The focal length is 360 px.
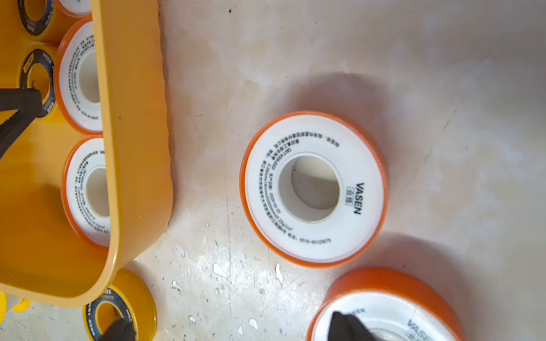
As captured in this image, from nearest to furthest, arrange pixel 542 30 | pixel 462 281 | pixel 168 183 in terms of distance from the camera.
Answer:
pixel 542 30 < pixel 462 281 < pixel 168 183

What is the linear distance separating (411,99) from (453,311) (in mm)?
95

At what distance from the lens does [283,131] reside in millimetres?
178

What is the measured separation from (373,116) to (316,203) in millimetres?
53

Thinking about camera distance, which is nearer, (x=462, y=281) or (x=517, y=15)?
(x=517, y=15)

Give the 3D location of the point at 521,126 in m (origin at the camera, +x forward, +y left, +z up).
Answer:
(0.165, -0.106, 0.019)

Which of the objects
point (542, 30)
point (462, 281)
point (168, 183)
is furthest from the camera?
point (168, 183)

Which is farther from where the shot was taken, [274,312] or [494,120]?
[274,312]

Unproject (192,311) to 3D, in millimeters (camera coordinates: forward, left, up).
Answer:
(247, 56, -88)

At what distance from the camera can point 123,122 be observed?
17.6 cm

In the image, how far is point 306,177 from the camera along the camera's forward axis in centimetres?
20.1

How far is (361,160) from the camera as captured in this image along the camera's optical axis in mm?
167

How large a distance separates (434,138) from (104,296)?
23.3 centimetres

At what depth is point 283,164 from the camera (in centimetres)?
18.1

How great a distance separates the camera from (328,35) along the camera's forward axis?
0.612 feet

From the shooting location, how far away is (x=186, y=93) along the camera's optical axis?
0.223 metres

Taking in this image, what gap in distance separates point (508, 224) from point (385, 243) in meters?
0.053

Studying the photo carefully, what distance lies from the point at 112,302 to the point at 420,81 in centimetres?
23.6

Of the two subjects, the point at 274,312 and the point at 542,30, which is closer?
the point at 542,30

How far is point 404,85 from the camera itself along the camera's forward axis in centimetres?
17.8

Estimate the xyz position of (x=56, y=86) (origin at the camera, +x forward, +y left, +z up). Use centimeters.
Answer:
(22.9, 15.2, 5.5)

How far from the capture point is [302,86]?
0.643 ft

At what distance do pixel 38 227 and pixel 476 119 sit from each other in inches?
11.71
